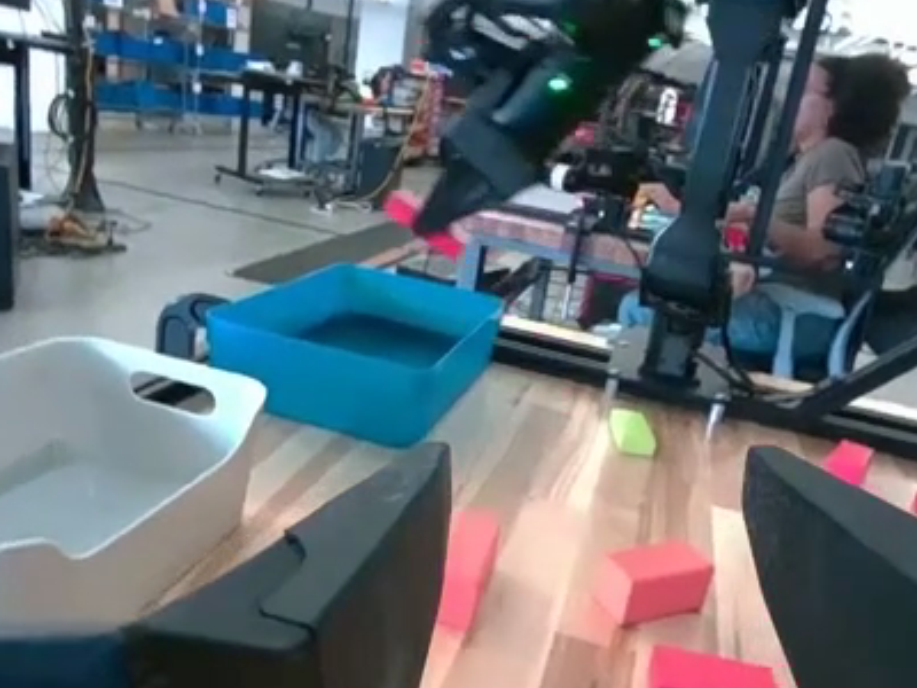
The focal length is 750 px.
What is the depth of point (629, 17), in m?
0.426
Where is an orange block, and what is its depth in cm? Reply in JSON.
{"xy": [475, 526], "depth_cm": 42.0}
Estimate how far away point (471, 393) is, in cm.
68.9
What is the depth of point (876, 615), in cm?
7.3
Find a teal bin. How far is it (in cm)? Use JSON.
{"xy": [347, 384], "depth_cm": 54.3}
